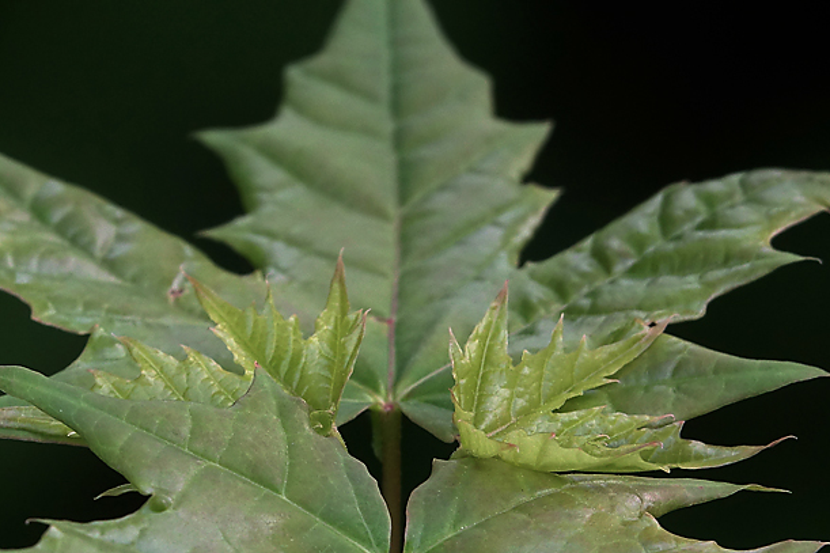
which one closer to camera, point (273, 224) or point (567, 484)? point (567, 484)
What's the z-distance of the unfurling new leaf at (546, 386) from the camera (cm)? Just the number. 20.0
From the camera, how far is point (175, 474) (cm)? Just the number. 18.7
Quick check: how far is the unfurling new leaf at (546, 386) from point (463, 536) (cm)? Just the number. 1.7
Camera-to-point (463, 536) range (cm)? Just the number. 19.5
